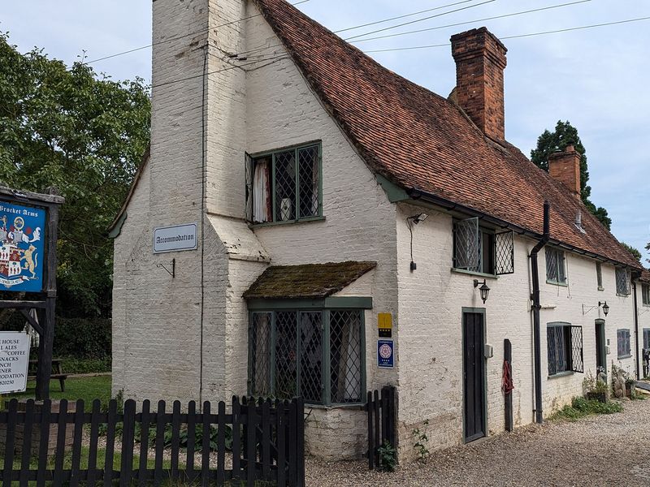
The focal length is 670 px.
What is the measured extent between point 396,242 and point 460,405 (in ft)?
11.0

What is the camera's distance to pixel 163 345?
1154 cm

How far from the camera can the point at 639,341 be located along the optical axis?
24.0m

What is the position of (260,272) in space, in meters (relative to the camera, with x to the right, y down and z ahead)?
(-1.09, 0.49, 11.28)

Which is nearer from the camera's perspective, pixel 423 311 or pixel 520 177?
pixel 423 311

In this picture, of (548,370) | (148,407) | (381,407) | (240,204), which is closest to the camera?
(148,407)

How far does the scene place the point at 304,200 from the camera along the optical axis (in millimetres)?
11312

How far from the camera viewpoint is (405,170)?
1080cm

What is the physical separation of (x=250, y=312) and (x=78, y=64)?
1527 centimetres

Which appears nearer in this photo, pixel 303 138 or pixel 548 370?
pixel 303 138

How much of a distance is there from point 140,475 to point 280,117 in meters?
6.40

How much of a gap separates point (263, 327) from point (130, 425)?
3572mm

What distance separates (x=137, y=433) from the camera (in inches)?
430

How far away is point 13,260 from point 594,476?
8.48 meters

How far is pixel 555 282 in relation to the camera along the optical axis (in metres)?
15.9

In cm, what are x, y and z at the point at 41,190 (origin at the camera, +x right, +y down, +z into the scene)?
(-831, -156, 1956)

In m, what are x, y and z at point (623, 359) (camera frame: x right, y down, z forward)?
(9.63, 3.74, 21.50)

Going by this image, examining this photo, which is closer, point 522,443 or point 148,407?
point 148,407

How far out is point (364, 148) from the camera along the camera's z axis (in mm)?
10367

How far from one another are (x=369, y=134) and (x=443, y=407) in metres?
4.67

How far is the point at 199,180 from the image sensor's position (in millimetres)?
11289

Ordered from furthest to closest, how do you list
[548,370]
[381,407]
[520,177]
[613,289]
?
[613,289] > [520,177] > [548,370] > [381,407]

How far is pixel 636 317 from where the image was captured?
78.8 ft
